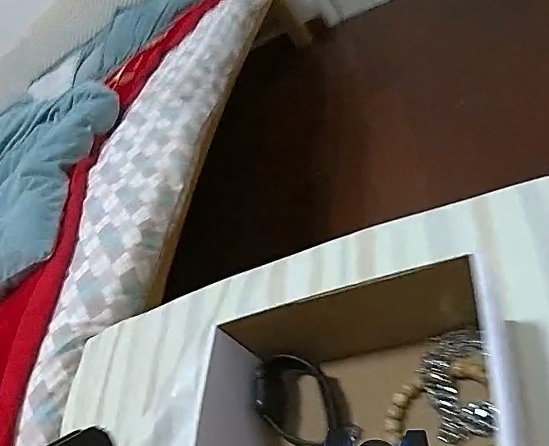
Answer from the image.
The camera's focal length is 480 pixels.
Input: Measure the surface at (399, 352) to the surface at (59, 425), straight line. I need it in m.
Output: 0.407 m
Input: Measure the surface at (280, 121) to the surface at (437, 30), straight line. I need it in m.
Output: 0.673 m
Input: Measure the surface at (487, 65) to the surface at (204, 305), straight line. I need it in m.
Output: 1.220 m
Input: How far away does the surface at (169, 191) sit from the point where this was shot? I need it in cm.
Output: 77.0 cm
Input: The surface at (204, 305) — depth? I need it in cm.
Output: 46.3 cm
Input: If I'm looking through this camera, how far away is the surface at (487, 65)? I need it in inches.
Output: 51.1 in
